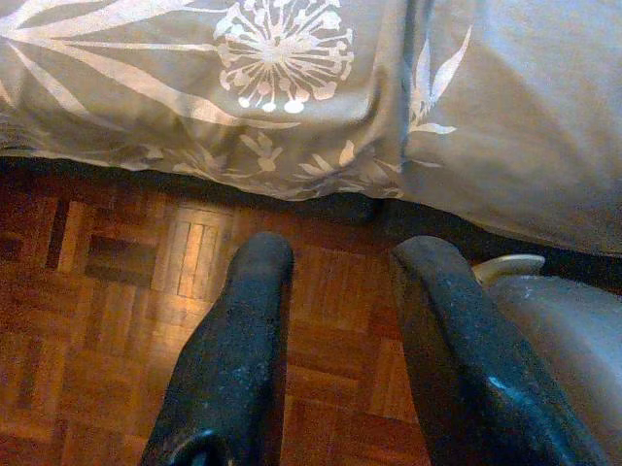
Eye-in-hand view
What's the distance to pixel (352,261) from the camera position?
26.0 in
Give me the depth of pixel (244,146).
10.0 in
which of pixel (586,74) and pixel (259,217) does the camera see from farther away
pixel (259,217)
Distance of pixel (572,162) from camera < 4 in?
no
